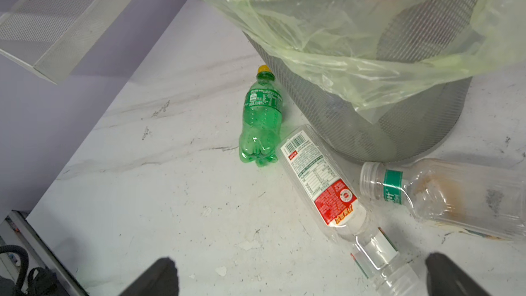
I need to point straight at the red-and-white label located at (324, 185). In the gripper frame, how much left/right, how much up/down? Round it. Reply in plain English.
In the gripper frame, pointing the fingers straight at the red-and-white label located at (324, 185) calls for a shift of 1 inch right and 5 inches down.
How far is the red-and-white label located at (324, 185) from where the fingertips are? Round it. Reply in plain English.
The red-and-white label located at (324, 185) is located 9 inches from the end effector's fingertips.
